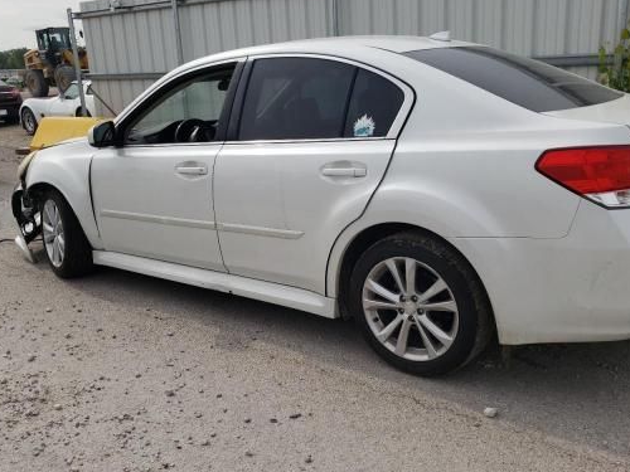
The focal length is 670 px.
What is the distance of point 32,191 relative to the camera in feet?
18.0

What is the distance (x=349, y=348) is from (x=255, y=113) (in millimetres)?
1452

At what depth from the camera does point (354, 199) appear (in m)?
3.29

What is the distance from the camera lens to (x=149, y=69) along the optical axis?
37.8 feet

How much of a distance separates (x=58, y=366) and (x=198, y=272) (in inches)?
38.6

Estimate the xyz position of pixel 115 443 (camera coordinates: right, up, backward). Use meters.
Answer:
(-0.87, -0.91, -2.95)

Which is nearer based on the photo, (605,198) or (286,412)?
(605,198)

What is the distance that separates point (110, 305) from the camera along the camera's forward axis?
4.70m

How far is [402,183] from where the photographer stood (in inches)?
122

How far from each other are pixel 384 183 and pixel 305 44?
1.11 metres

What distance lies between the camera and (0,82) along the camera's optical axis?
804 inches

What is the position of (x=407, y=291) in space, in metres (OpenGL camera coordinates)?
(0.45, -0.27, -3.23)

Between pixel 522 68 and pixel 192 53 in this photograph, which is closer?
pixel 522 68

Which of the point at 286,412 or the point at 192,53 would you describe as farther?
the point at 192,53

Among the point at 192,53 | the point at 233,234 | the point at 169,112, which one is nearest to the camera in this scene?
the point at 233,234

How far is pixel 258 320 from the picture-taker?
14.0 feet

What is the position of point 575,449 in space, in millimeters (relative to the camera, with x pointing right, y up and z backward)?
(1066, -878, -2690)

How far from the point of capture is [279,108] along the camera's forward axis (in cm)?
376

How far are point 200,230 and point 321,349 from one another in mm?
1036

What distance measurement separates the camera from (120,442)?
2.96 m

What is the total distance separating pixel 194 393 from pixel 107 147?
2082 millimetres

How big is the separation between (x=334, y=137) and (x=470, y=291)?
3.52 ft

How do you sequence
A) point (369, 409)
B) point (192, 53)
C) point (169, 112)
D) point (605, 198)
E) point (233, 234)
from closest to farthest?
point (605, 198)
point (369, 409)
point (233, 234)
point (169, 112)
point (192, 53)
